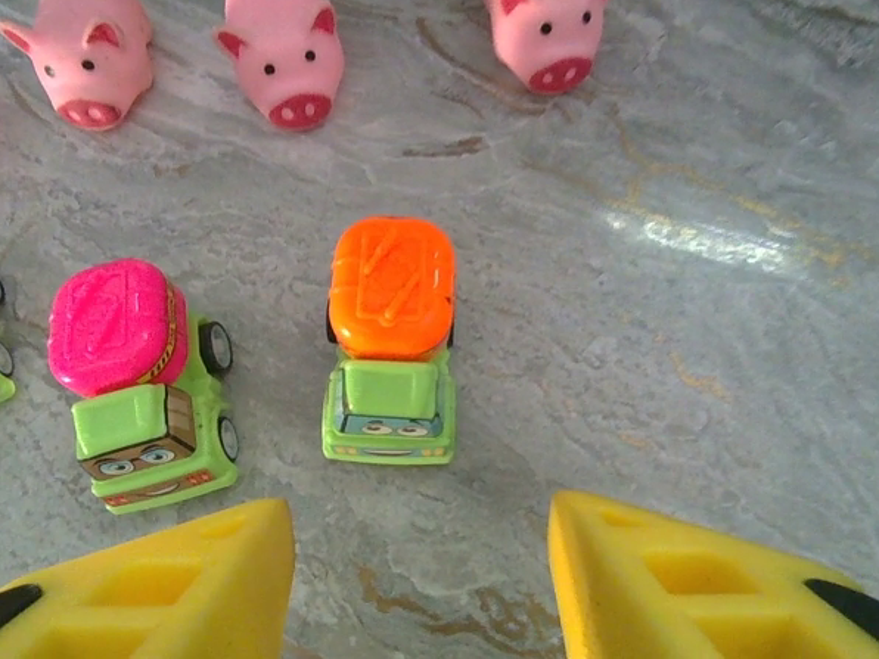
**Question:** Along the gripper's forward direction, how far do the fingertips have left to the pink pig located at (86, 40)?
**Answer:** The pink pig located at (86, 40) is 0.102 metres ahead.

**Question:** You're looking through the wrist camera. How would you move to aim straight at the toy truck located at (391, 298)?
**Answer:** Shift it 0.005 metres to the left and 0.025 metres up.

**Question:** Estimate the left/right move needed to align the gripper with the pink pig located at (86, 40).
**Answer:** Something like 0.090 metres to the left.

**Question:** How far is the toy truck located at (391, 298) beyond where the jaws currently end, along the gripper axis?
**Answer:** 0.033 metres from the fingertips.

**Question:** Which direction, up or down in its own view, must the hand go to point right at the pink pig located at (86, 40)?
**Answer:** Head up to aim at the pink pig located at (86, 40).

